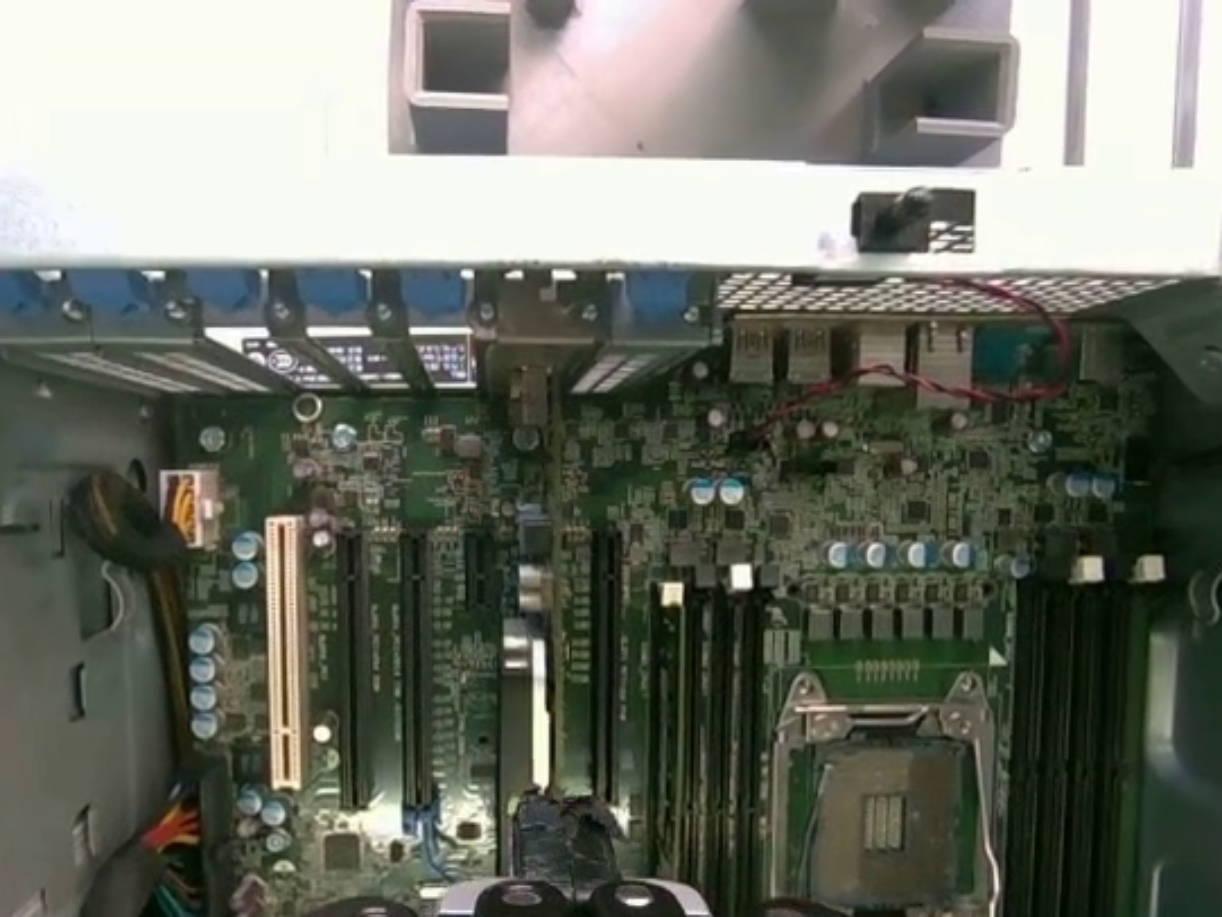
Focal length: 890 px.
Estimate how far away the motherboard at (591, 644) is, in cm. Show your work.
Physical span ≈ 31.0 cm
Edge pixels: (188, 644), (1130, 644)
Span in the image = 1130 − 188 = 942 px
Distance from the camera = focal length × physical span / span in the image = 890 × 31.0 / 942 = 29.3 cm
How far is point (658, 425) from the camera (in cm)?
28.8
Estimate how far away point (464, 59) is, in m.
0.27
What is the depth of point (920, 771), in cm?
29.8
